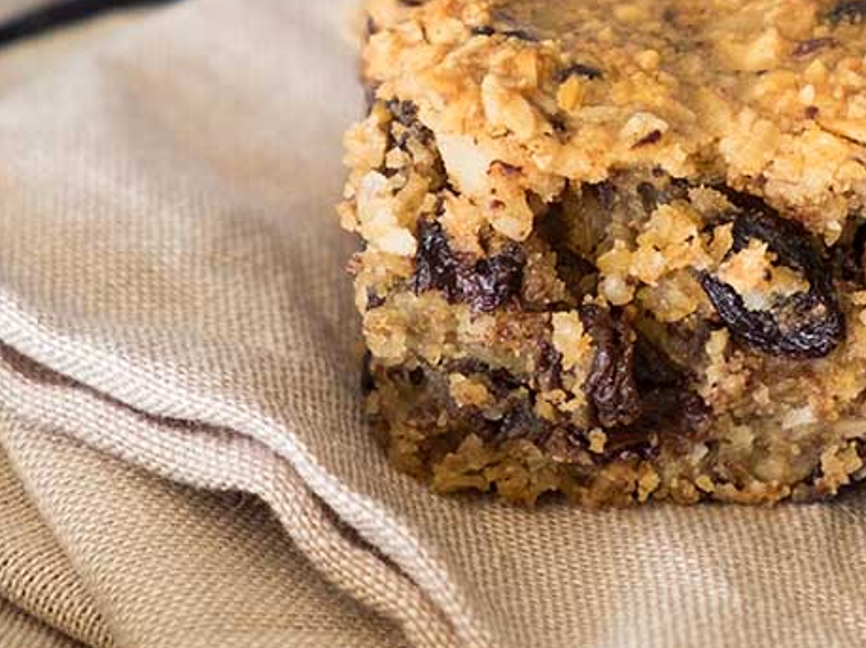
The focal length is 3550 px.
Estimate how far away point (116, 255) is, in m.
0.301
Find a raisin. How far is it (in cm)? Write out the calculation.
Location: (789, 312)
Opposite edges: (740, 195), (810, 358)
Size in pixels = sqrt((810 - 740)**2 + (358 - 195)**2) = 177 px
True size ~ 1.4 cm
Distance from the camera = focal length * true size / size in pixels = 3550 * 1.4 / 177 = 28.1 cm
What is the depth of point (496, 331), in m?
0.282
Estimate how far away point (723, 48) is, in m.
0.291
